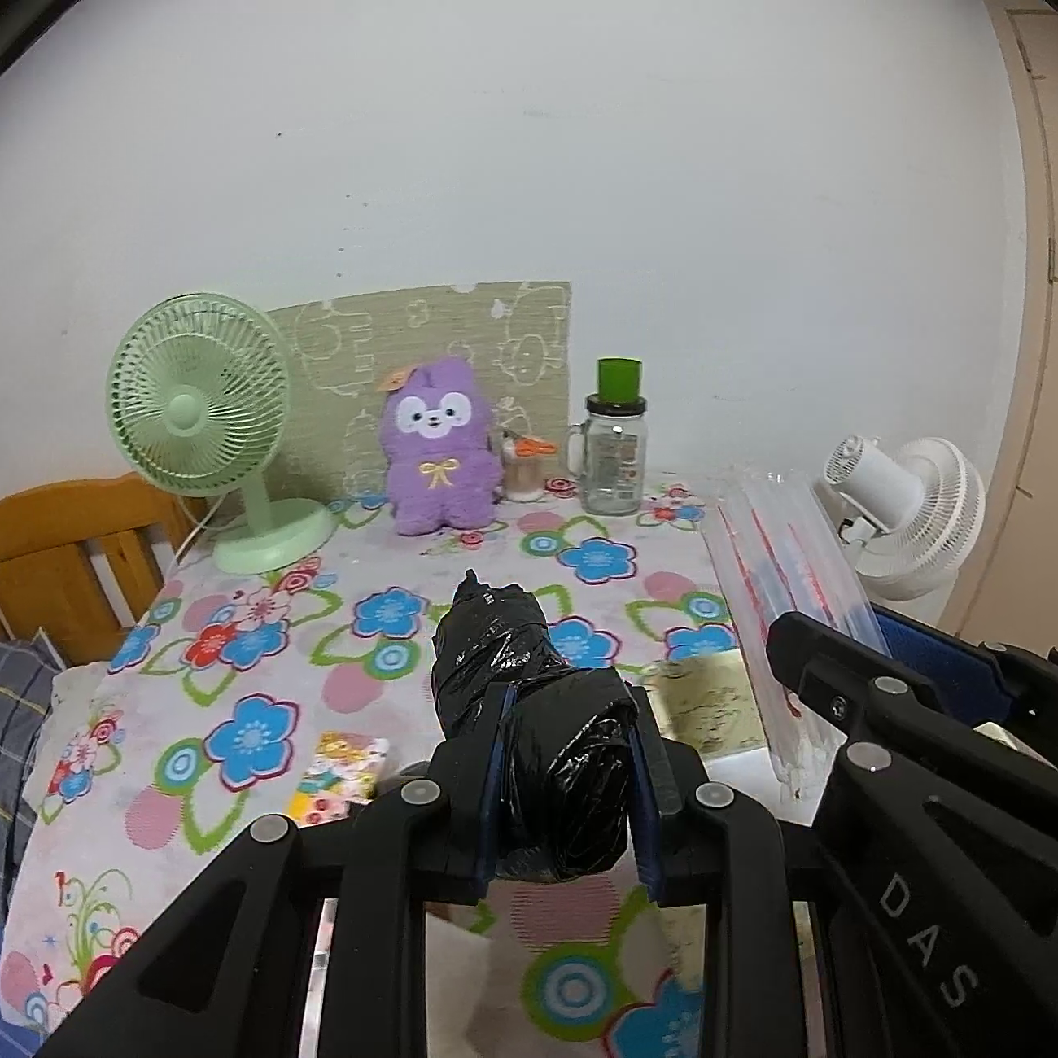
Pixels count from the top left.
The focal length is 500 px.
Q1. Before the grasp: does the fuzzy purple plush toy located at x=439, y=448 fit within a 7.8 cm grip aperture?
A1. No.

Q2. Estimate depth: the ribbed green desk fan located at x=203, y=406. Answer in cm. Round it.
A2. 37 cm.

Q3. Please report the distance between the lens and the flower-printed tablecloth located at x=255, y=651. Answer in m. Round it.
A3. 0.40 m.

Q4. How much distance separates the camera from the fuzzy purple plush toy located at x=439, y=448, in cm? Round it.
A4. 56 cm.

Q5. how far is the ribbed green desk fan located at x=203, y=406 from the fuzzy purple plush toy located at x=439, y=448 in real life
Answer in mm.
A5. 275 mm.

